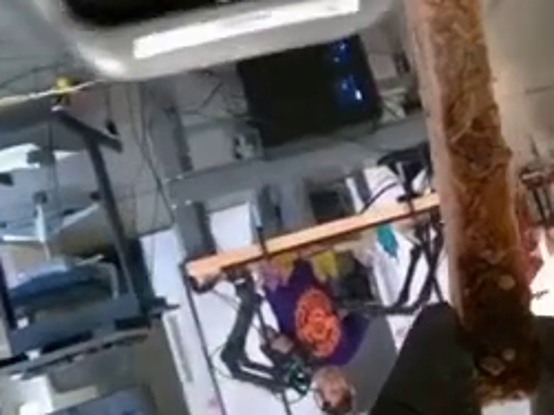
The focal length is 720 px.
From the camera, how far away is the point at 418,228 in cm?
299.4

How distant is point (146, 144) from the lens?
3.272 metres

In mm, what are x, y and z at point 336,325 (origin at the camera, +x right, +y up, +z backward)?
(274, -533, -3259)

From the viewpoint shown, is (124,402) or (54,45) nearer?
(54,45)

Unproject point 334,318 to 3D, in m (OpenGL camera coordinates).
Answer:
(0.264, -0.503, -3.256)

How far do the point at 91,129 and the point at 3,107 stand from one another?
0.370 m

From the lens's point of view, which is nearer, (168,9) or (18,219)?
(168,9)

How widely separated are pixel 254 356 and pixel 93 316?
2.352 ft

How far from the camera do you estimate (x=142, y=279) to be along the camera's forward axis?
3.081 metres

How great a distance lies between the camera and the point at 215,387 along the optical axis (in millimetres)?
3271

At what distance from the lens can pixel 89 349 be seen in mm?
2832

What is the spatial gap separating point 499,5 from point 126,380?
212.1 cm

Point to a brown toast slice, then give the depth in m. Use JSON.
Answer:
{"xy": [453, 124], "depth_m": 0.095}

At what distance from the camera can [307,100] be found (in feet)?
8.662

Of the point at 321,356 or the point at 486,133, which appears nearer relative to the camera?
the point at 486,133

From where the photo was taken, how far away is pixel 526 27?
319.9cm

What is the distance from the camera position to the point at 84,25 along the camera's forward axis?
8.52 inches

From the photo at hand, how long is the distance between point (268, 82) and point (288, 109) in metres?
0.116
